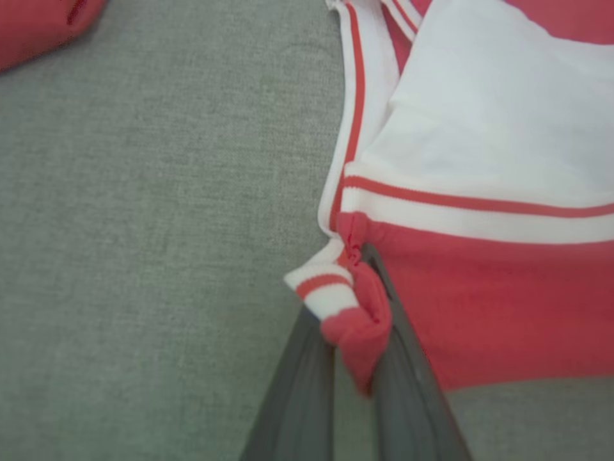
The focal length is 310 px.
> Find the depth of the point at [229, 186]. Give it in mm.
114 millimetres
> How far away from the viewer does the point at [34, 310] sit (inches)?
4.0 inches
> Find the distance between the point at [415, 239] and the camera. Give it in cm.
10.4 centimetres
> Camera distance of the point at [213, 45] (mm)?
137 millimetres
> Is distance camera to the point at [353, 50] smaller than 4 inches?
no
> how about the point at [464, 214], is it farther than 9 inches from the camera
no
